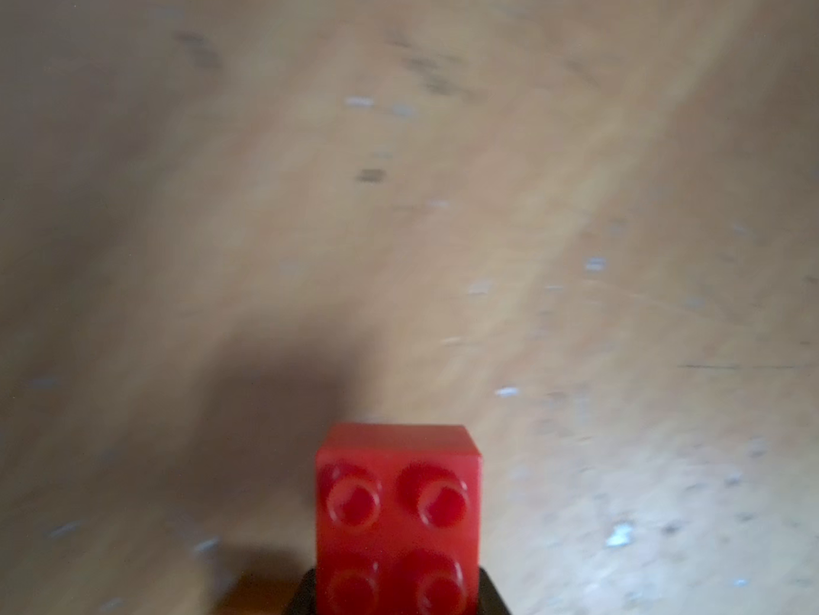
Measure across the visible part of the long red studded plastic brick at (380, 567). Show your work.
Real size ≈ 3.1 cm
Edge pixels: (317, 567), (477, 567)
Apparent size = 477 - 317 = 160 px
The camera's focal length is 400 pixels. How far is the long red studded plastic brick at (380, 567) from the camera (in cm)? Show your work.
Depth = focal length * real size / apparent size = 400 * 3.1 / 160 = 7.8 cm
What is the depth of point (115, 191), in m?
0.132
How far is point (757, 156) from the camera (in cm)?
12.1
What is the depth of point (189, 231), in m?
0.132
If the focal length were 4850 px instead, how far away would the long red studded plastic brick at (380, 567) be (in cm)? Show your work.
Depth = focal length * real size / apparent size = 4850 * 3.1 / 160 = 94.0 cm
